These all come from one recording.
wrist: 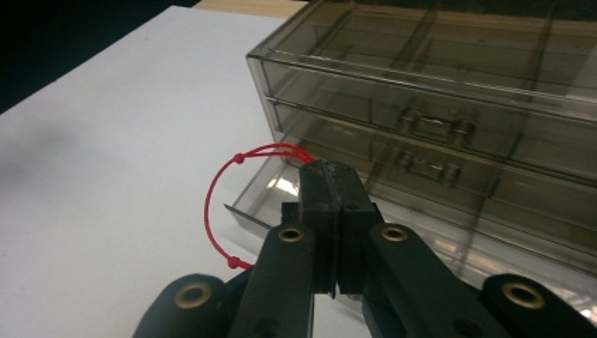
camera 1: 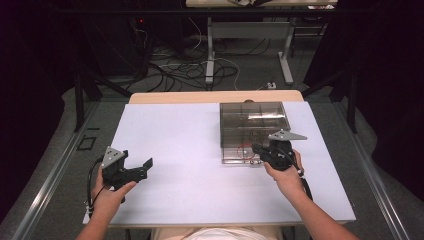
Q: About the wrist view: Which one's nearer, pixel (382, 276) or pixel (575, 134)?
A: pixel (382, 276)
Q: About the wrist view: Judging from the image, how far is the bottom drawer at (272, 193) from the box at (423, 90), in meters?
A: 0.143
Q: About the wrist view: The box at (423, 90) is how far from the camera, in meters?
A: 0.145
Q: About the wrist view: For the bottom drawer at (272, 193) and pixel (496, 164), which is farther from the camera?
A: bottom drawer at (272, 193)
